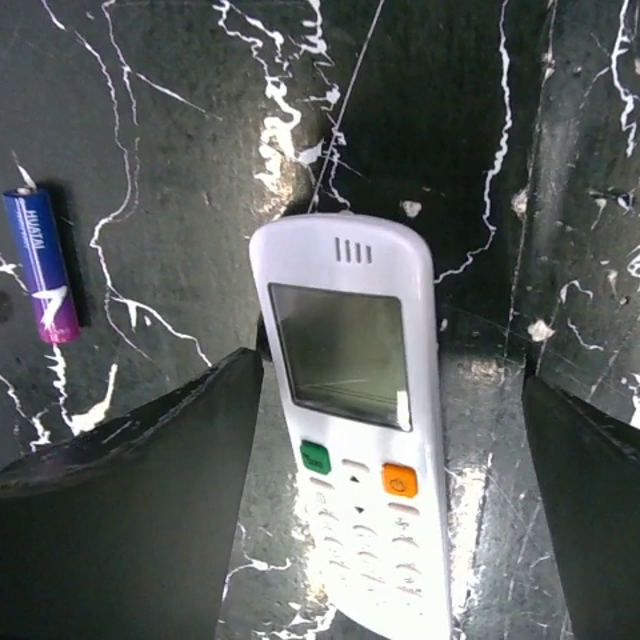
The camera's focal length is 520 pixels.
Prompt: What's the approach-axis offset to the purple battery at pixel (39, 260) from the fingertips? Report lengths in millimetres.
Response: around 22mm

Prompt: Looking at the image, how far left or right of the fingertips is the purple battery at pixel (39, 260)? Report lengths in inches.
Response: left: 3.7in

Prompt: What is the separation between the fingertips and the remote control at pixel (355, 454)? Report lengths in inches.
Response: around 0.8in

